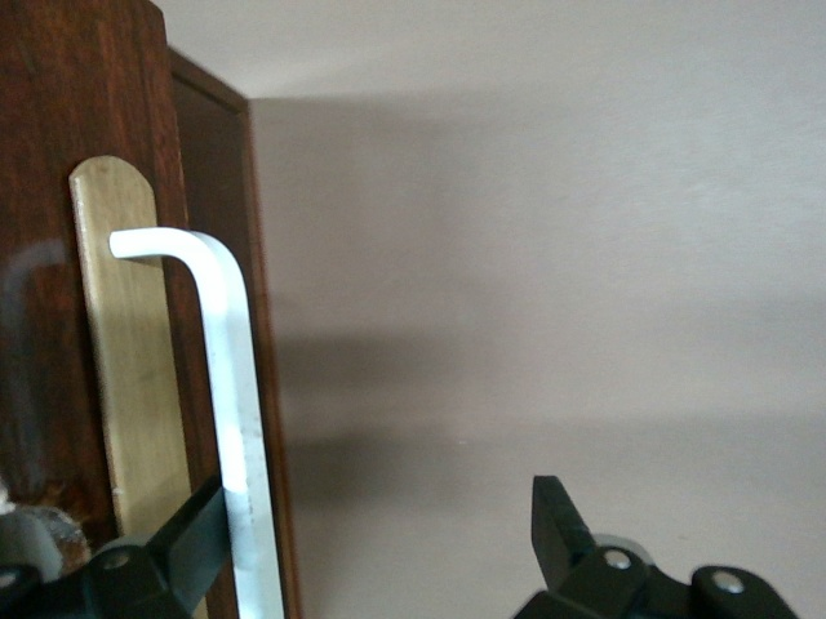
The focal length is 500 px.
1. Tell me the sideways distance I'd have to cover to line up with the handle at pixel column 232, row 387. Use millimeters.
Left 36 mm.
